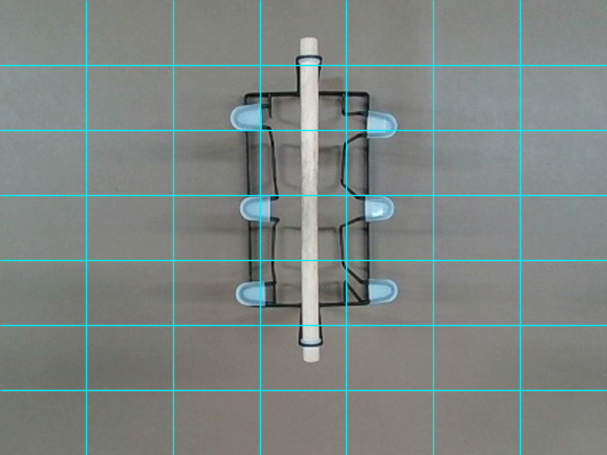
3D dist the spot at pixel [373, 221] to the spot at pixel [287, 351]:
176 millimetres.
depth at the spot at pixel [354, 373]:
622 millimetres.
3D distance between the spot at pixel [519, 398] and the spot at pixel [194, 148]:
468 millimetres.
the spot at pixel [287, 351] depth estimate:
620 millimetres.
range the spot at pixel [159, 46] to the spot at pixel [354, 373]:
414 millimetres.
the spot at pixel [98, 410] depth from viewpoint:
626 millimetres.
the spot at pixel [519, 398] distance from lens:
623 millimetres.
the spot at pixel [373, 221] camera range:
609 millimetres.
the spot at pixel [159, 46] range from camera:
597 millimetres.
